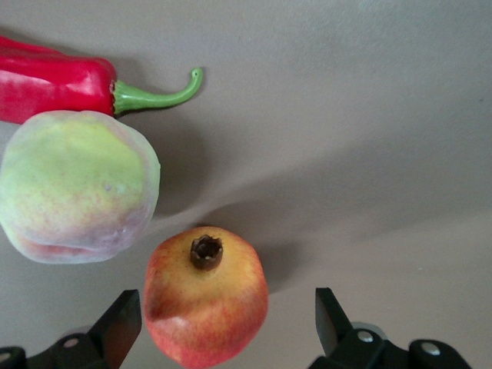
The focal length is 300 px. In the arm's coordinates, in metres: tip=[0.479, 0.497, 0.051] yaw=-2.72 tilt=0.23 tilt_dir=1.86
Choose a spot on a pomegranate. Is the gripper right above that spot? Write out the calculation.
Pomegranate: at (206, 300)
Going straight down, the gripper lands at: (228, 294)
Gap right in the picture ≈ -0.008 m
Gap up in the picture ≈ 0.014 m (measured parallel to the ground, though from here the point appears below the landing spot)
Picture right, in the arm's axes = (cos(yaw), sin(yaw)) = (cos(-2.72), sin(-2.72)) = (-0.912, -0.409)
Picture up, in the arm's axes = (-sin(yaw), cos(yaw)) = (0.409, -0.912)
Move = gap right * picture right + gap up * picture up = -0.008 * (-0.912, -0.409) + 0.014 * (0.409, -0.912) = (0.013, -0.009) m
Goal = tip + move = (0.479, 0.497) + (0.013, -0.009) = (0.492, 0.488) m
Length of the move = sqrt(0.013^2 + (-0.009)^2) = 0.016 m
Lined up (within 0.02 m)? 0.016 < 0.02, so yes
